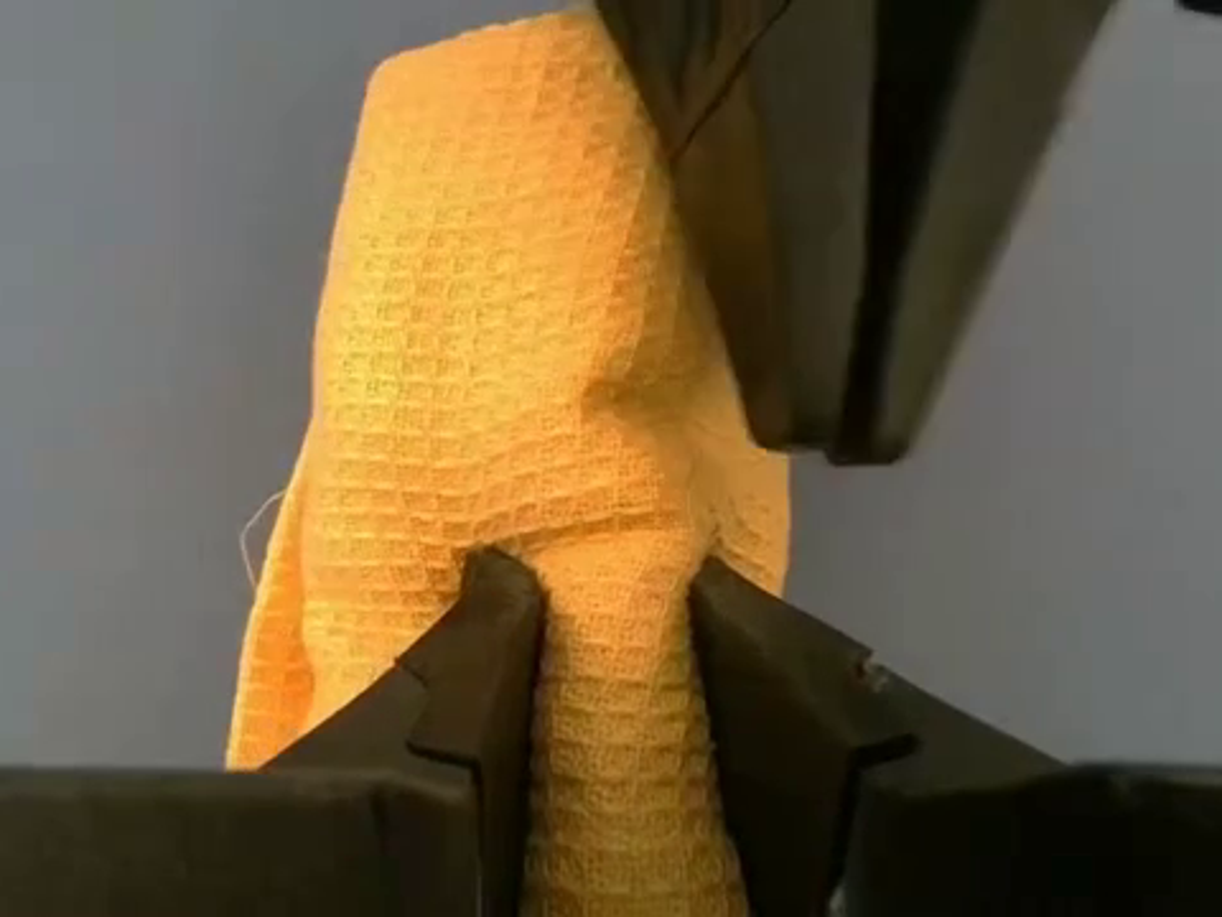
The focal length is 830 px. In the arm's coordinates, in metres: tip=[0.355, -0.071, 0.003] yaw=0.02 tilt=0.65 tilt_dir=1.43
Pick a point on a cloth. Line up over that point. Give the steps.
Cloth: pixel (530, 431)
Where the gripper would land: (605, 613)
Error right in the picture ≈ -0.013 m
Error up in the picture ≈ 0.018 m
Picture right, in the arm's axes = (cos(yaw), sin(yaw)) = (cos(0.02), sin(0.02)) = (1.000, 0.020)
Picture up, in the arm's axes = (-sin(yaw), cos(yaw)) = (-0.020, 1.000)
Move = error right · picture right + error up · picture up = -0.013 · (1.000, 0.020) + 0.018 · (-0.020, 1.000) = (-0.013, 0.018) m
Goal = tip + move = (0.355, -0.071) + (-0.013, 0.018) = (0.342, -0.053) m
Length of the move = √((-0.013)² + 0.018²) = 0.022 m
Lined up before moving (within 0.02 m)? 0.022 ≥ 0.02, so no
